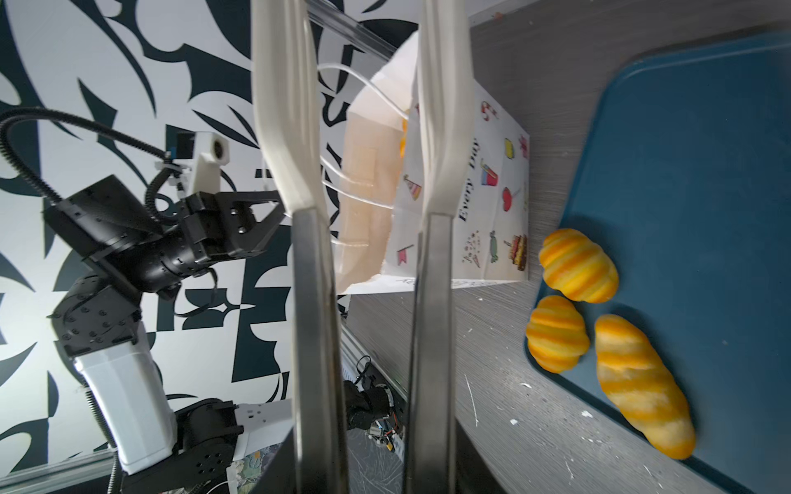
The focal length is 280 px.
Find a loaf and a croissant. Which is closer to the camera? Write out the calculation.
Loaf: pixel (558, 342), depth ≈ 33.9 cm
Croissant: pixel (635, 379), depth ≈ 28.6 cm
Comparison: 28.6 < 33.9
Answer: croissant
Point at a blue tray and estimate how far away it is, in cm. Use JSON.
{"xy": [679, 198], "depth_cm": 29.0}
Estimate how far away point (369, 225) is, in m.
0.378
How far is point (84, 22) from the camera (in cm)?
45.8
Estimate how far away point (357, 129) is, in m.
0.336
